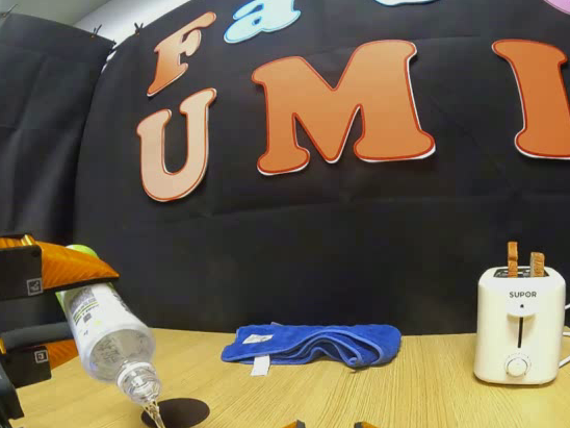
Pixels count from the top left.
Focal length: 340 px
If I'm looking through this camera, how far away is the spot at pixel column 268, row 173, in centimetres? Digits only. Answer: 64.2
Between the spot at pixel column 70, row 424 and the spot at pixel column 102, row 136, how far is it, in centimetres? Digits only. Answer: 94.9
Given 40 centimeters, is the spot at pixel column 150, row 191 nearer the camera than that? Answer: No
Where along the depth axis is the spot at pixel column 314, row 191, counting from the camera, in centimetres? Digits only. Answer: 60.1
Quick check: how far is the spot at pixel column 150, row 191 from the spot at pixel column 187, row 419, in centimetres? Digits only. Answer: 63.4
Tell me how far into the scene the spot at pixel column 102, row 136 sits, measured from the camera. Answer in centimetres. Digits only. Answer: 95.3
